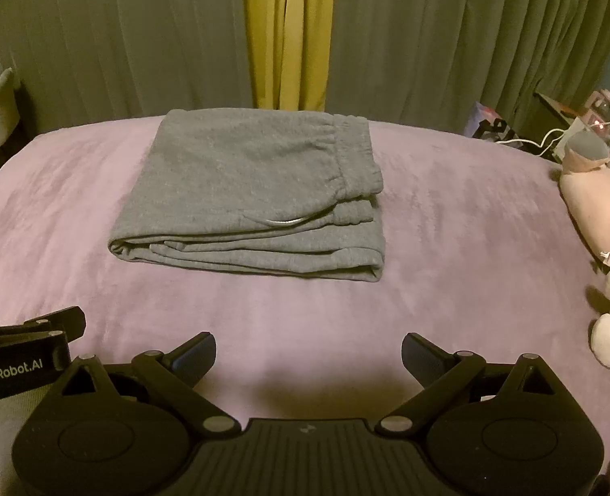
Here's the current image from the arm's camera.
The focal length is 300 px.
Q: Measure the point at (313,289) to the point at (323,84), straight line. Use cm. Just the number.
A: 102.3
Q: What distance separates the point at (323,84) from the camera (cm)? Just the number.
A: 108.1
Q: What distance is the point at (176,54) from the camera at (cm)? Just the number.
A: 93.4
Q: is the point at (313,289) nearer to camera compared to the point at (169,167)
A: yes
